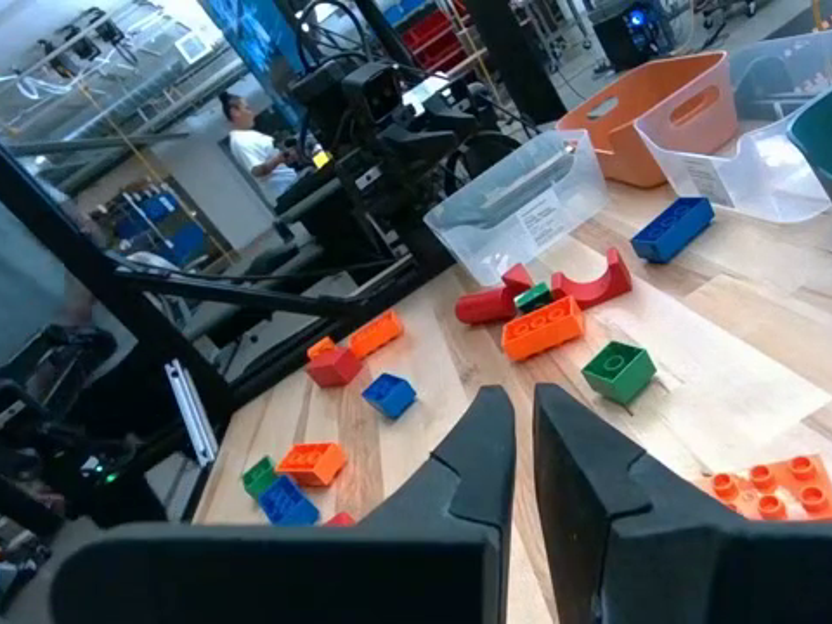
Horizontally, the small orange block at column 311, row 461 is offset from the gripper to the left.
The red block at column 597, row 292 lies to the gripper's right.
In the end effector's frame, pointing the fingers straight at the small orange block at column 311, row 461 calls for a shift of 13.2cm left and 21.9cm down.
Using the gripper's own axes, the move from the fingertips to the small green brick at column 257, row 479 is 18.3cm left, 24.4cm down and 30.3cm forward.
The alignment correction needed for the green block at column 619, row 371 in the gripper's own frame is 8.9cm right and 10.1cm down.
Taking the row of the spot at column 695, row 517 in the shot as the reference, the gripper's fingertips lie above it.
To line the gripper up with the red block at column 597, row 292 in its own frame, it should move 10.0cm right and 8.6cm down.
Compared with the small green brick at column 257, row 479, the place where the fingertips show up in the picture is higher.
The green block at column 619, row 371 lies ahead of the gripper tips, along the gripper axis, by 22.1cm.
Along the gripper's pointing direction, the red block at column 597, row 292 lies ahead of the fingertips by 33.5cm.
